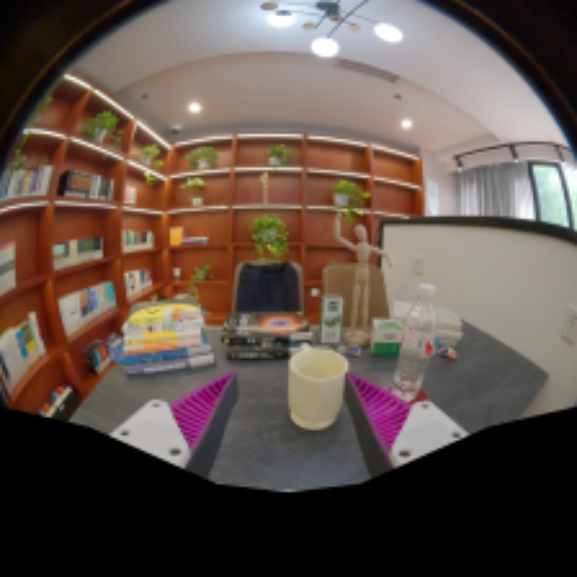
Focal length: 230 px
From the camera's viewpoint, the farther of the surface at (158, 132) and the surface at (186, 148) is the surface at (186, 148).
The scene depth at the surface at (297, 302) is 3.8 feet.
Looking through the camera, the surface at (323, 189) is about 8.0 feet away.
The camera is separated from the surface at (331, 289) by 4.0 feet.
From where the picture was taken, the surface at (101, 269) is about 4.7 feet away.
